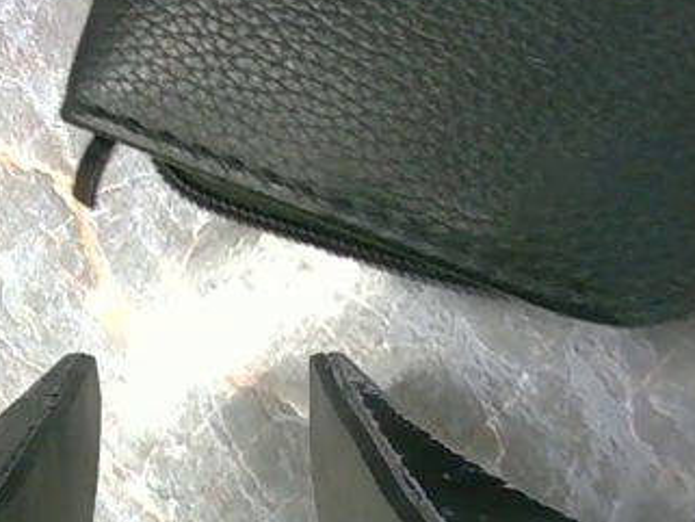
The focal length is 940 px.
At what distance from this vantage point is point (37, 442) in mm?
98

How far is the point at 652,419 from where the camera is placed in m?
0.152

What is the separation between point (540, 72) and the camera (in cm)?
13.2

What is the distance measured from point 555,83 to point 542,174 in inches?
0.49

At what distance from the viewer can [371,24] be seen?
13.7cm

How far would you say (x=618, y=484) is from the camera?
153 mm

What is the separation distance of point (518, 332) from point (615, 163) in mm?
39

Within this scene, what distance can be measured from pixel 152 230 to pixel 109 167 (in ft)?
0.056

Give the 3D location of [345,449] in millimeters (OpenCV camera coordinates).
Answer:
(-1, 21, 108)

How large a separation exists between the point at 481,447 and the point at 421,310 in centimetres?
2.5

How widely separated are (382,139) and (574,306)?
3.5 cm

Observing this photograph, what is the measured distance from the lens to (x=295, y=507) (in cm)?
16.9

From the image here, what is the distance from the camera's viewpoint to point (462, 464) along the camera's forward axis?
0.100 m

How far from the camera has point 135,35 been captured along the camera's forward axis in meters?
0.143

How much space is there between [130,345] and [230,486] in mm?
34

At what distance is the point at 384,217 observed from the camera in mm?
136

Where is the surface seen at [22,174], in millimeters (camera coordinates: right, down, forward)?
(-71, -19, 195)

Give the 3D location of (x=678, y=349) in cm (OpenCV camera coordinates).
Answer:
(5.0, 1.4, 15.2)
